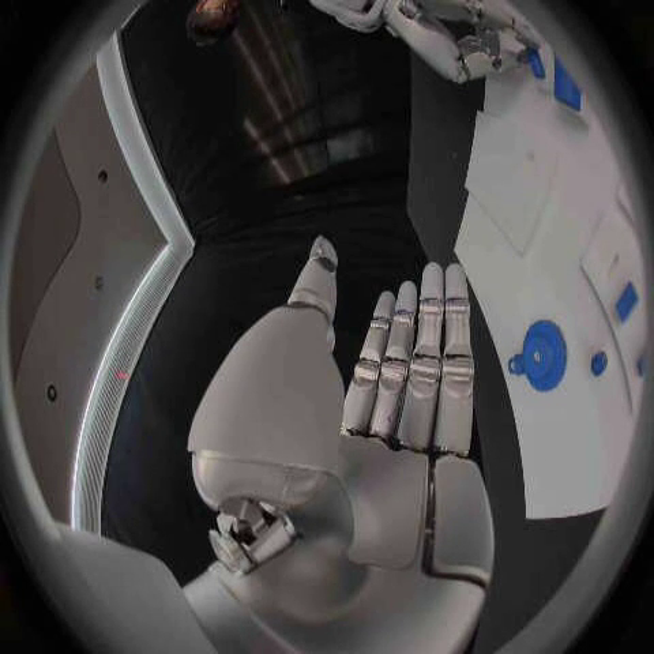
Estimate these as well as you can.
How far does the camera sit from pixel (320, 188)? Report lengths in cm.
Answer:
114.0
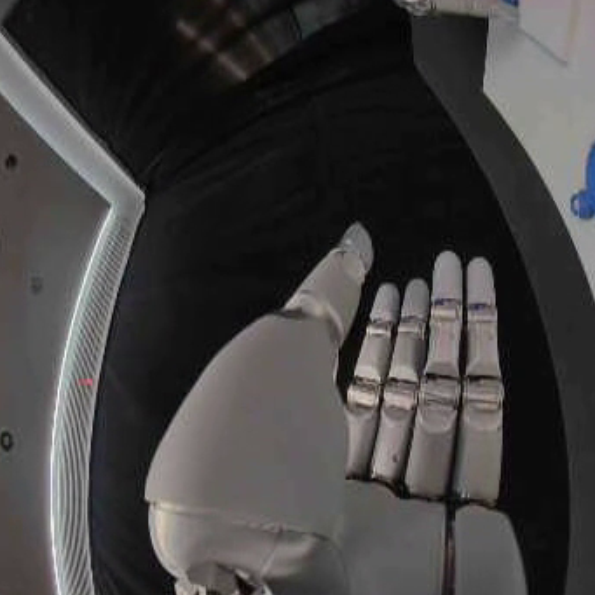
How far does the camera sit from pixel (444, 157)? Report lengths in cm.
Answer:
70.4
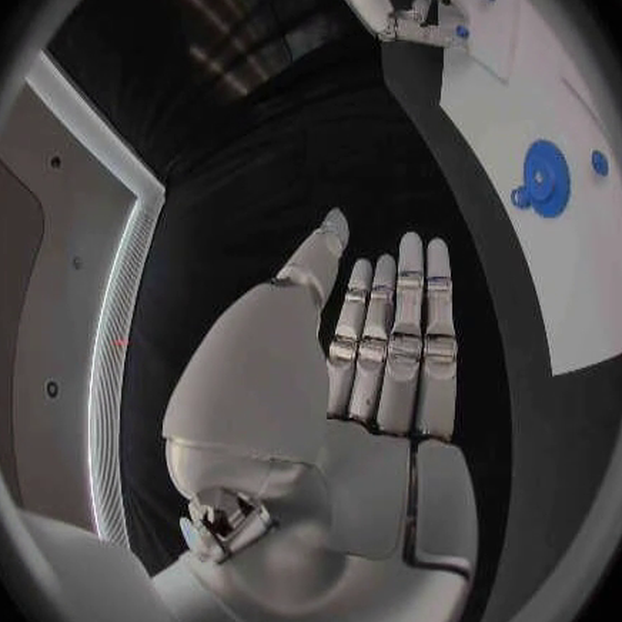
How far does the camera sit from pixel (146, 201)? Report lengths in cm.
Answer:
118.8
